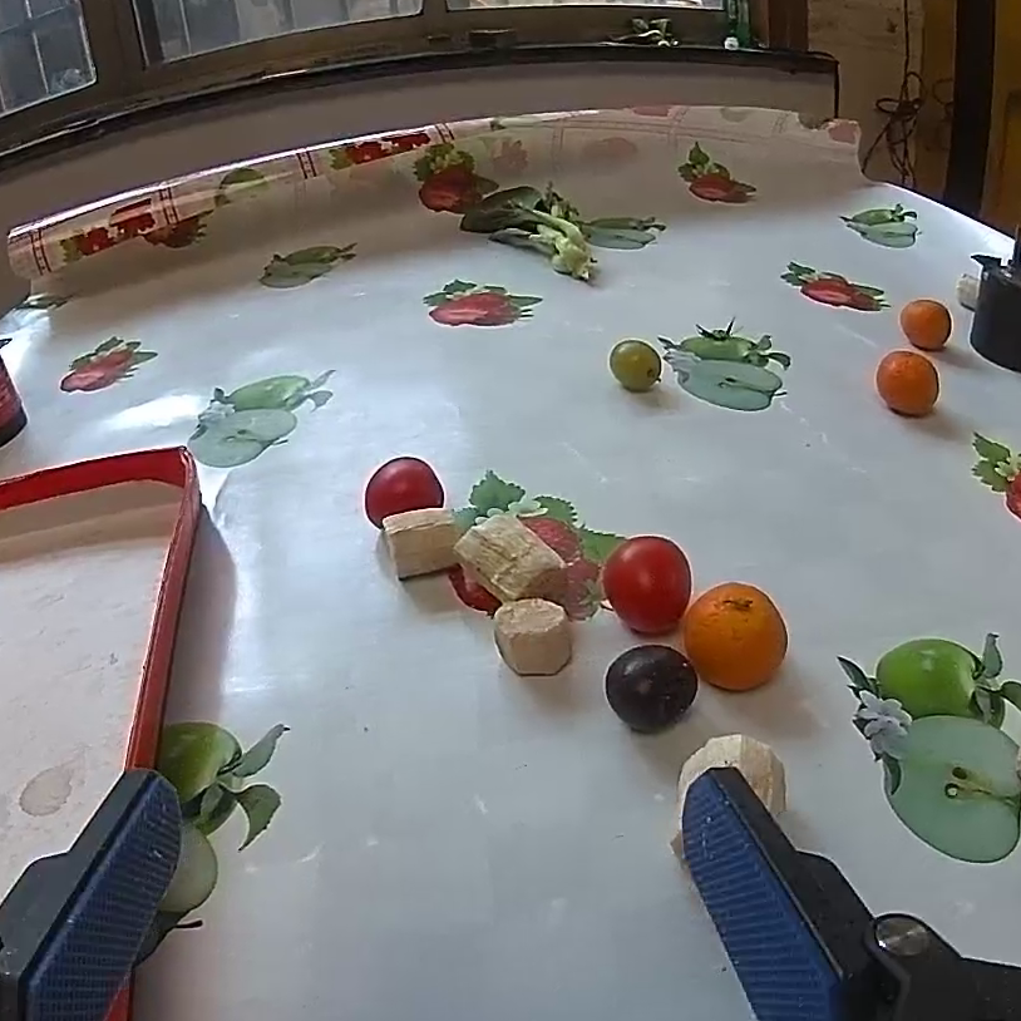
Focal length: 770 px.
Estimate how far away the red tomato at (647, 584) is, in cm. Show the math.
Actual size ≈ 3.1 cm
Endpoints: (618, 614), (681, 551)
Apparent size = √((681 − 618)² + (614 − 551)²) = 89 px
Distance from the camera = focal length × actual size ÷ apparent size = 770 × 3.1 ÷ 89 = 26.8 cm
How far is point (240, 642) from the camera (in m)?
0.287
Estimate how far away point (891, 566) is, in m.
0.274
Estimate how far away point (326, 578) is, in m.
0.308
